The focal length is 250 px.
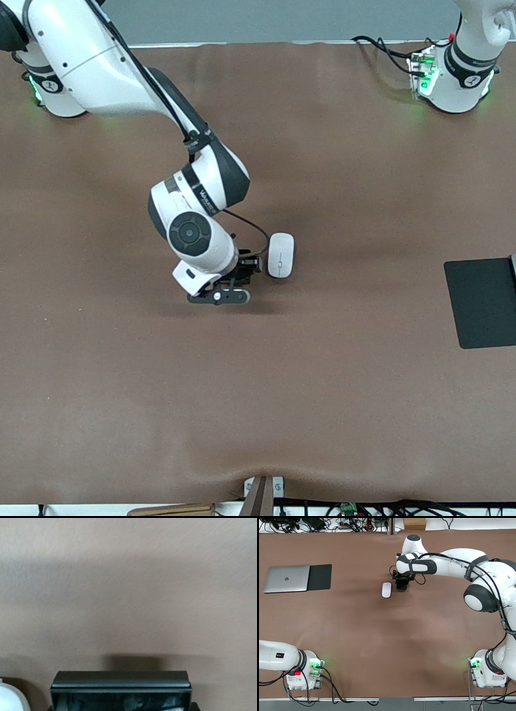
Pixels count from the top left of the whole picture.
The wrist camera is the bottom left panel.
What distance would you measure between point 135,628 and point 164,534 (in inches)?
2.37

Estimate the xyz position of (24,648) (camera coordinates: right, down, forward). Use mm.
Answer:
(-73, 24, 178)

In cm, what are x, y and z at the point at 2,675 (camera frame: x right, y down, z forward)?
(-9.3, 4.5, 18.7)

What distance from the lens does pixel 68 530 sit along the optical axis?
15.2cm

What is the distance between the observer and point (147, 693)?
0.13 m

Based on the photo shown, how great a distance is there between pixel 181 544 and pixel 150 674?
0.252 ft

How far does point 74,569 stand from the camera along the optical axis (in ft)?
0.52

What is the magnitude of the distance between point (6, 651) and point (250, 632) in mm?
167

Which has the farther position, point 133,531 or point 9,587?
point 9,587

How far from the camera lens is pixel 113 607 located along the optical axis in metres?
0.16

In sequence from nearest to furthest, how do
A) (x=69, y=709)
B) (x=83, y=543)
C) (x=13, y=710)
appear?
(x=69, y=709)
(x=83, y=543)
(x=13, y=710)

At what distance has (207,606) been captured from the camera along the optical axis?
0.15 metres

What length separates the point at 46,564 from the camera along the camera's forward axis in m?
0.16

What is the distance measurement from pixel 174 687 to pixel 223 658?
0.05m

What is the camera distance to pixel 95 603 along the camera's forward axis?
16.3cm

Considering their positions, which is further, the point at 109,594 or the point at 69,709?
the point at 109,594

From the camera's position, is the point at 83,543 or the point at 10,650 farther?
the point at 10,650

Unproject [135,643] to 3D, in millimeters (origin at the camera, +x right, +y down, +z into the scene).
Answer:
(5, 19, 165)

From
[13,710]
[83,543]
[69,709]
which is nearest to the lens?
[69,709]

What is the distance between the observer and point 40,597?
16.6 centimetres

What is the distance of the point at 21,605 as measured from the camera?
17.0 centimetres

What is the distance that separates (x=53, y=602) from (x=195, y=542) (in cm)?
9.7
